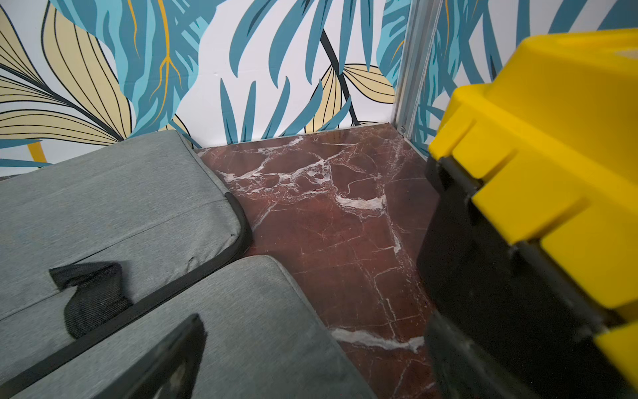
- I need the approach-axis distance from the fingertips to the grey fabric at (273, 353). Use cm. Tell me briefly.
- Roughly 2.7 centimeters.
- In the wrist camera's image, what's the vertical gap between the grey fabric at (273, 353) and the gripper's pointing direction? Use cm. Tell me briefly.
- That's 6.5 centimeters down, gripper frame.
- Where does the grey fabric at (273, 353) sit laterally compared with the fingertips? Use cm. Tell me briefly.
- 2.8 centimeters to the left or so.
